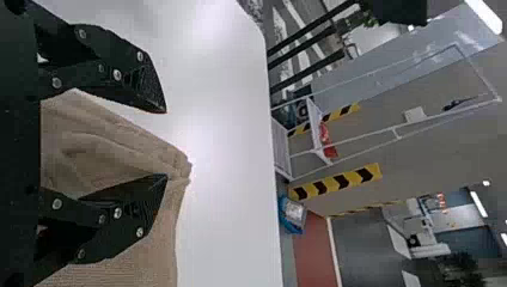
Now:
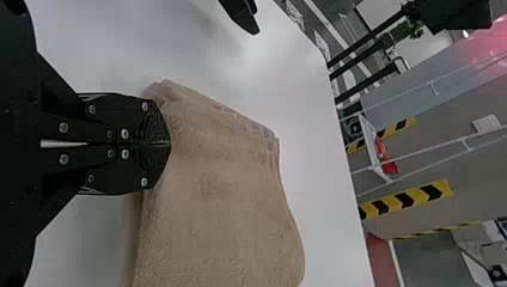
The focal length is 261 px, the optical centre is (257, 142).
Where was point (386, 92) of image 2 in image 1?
[334, 78]
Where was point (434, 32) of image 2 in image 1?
[381, 23]
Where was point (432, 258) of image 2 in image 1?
[363, 232]
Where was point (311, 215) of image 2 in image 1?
[217, 210]
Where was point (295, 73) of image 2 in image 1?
[224, 52]
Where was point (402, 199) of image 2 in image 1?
[339, 180]
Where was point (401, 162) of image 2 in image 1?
[340, 146]
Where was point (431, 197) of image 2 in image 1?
[363, 180]
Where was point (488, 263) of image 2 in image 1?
[407, 233]
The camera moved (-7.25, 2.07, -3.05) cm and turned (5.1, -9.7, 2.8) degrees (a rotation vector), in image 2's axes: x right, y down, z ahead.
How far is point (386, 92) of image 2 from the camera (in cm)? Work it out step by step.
In image 1: (334, 78)
Lens distortion: small
Corrected for the turn = (334, 78) rotated by (-5.1, 9.7, -2.8) degrees = (380, 94)
Parallax in x = 380 − 386 = -6 px, too small to triangulate
Depth by eye ≈ 251.7 cm
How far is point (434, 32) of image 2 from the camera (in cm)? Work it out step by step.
In image 1: (381, 23)
Lens distortion: small
Corrected for the turn = (381, 23) rotated by (-5.1, 9.7, -2.8) degrees = (428, 33)
Parallax in x = 428 − 434 = -6 px, too small to triangulate
Depth by eye ≈ 176.7 cm
